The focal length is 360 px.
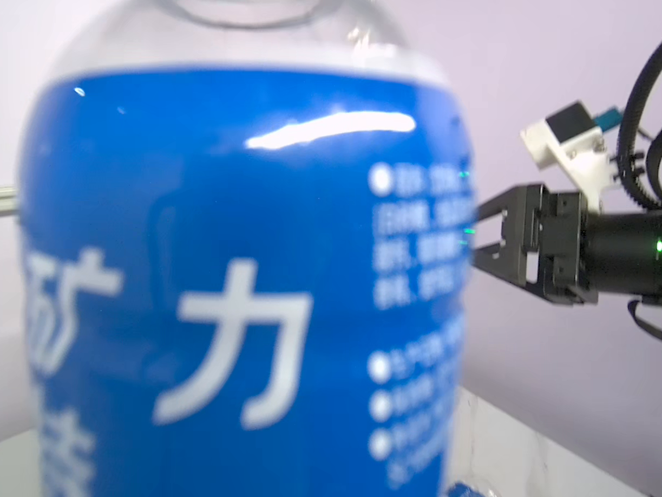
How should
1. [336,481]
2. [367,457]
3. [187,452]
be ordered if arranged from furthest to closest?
[367,457]
[187,452]
[336,481]

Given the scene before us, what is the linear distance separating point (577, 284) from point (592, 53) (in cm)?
51.8

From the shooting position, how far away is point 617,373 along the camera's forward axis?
2.365ft

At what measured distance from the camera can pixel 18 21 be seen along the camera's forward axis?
42.0cm

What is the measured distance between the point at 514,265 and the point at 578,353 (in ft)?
1.851

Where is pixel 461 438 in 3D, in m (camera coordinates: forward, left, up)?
(0.704, -0.212, -0.303)

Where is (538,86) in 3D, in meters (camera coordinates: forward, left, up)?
(0.701, -0.342, 0.260)

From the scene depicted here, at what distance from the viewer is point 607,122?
1.089 feet

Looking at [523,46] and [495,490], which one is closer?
[495,490]

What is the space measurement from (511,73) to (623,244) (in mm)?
527

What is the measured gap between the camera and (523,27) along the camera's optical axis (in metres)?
0.695

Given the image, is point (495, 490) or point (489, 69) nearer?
point (495, 490)

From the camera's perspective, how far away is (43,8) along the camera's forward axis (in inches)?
17.18

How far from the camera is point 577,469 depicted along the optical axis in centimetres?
68.4

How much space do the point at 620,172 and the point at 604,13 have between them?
45.3cm

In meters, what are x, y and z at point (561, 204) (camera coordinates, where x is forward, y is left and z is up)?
(0.300, -0.158, 0.031)

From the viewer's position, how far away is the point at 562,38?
2.183 ft

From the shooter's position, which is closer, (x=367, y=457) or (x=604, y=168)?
(x=367, y=457)

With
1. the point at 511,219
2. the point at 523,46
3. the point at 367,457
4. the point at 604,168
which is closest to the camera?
the point at 367,457

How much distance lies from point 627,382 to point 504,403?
215 millimetres

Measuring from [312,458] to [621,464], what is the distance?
0.847 m

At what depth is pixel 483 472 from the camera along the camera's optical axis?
64.6 cm

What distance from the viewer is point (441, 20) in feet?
2.562
